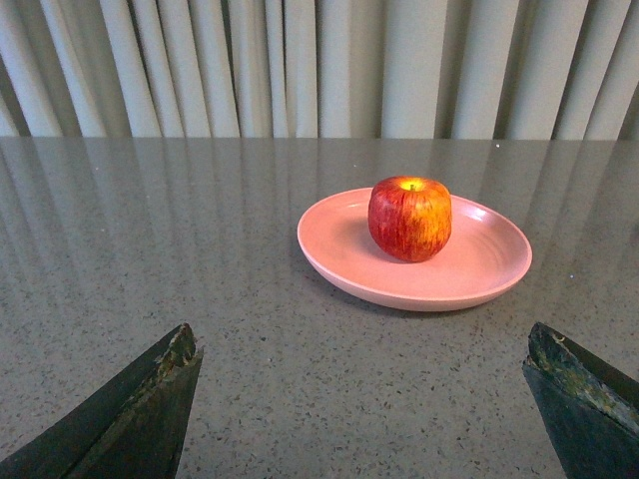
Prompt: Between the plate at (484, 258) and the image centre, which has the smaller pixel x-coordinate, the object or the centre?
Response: the centre

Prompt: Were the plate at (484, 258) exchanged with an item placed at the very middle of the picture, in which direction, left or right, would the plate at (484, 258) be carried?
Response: left

